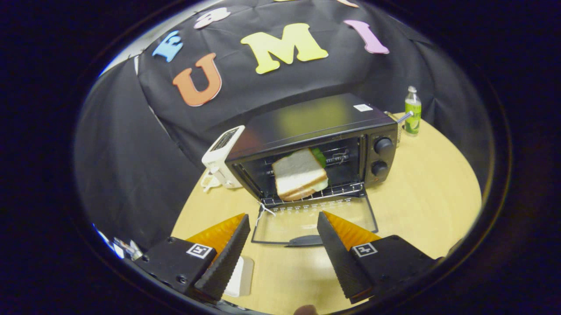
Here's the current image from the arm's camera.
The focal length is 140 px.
Is the surface at x=271, y=219 farther from the camera than the surface at x=223, y=64? Reply YES or NO.
Answer:
NO.
does the camera sit more than 60 centimeters from the surface at x=279, y=255
Reply YES or NO.
Answer:
NO.
Measure how far the surface at x=227, y=236 and the surface at x=279, y=255 are from each other.
Answer:
22.1 centimeters.
Where along the depth axis is the surface at x=274, y=192, counting from the camera?
Answer:
34.2 centimeters.
Camera distance of the surface at x=360, y=97?
Answer:
54.4 centimeters.
Estimate the true distance between the surface at x=223, y=64 and the surface at x=208, y=133.
Answer:
43.6 centimeters.
How far does the camera sit from the surface at x=227, y=236?
Answer:
9.3 centimeters.
